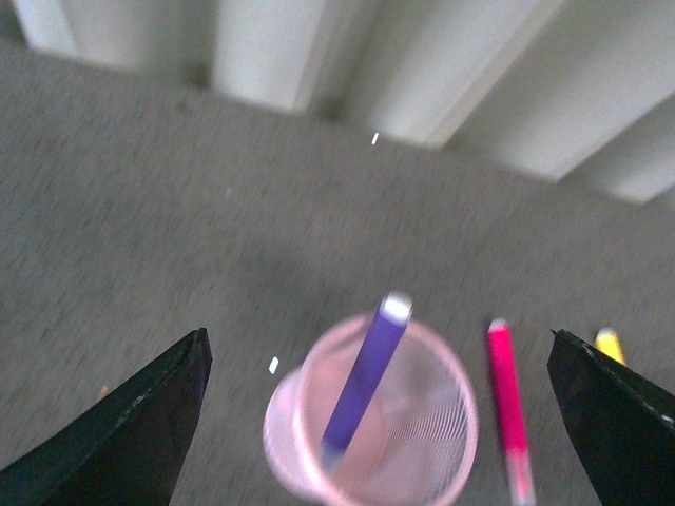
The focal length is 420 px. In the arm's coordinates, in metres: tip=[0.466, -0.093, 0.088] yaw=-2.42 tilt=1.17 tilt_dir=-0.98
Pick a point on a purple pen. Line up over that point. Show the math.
Purple pen: at (392, 316)
Where the gripper would land: (289, 429)
Gap right in the image ~ 0.034 m
Gap up in the image ~ 0.043 m
Image right, in the arm's axes = (cos(yaw), sin(yaw)) = (cos(-2.42), sin(-2.42)) = (-0.751, -0.661)
Image up, in the arm's axes = (-sin(yaw), cos(yaw)) = (0.661, -0.751)
Move = gap right * image right + gap up * image up = 0.034 * (-0.751, -0.661) + 0.043 * (0.661, -0.751) = (0.003, -0.055) m
Target = tip + move = (0.466, -0.093) + (0.003, -0.055) = (0.469, -0.148) m
Length of the move = sqrt(0.003**2 + (-0.055)**2) = 0.055 m
Already lined up (within 0.02 m)? 0.055 >= 0.02, so no
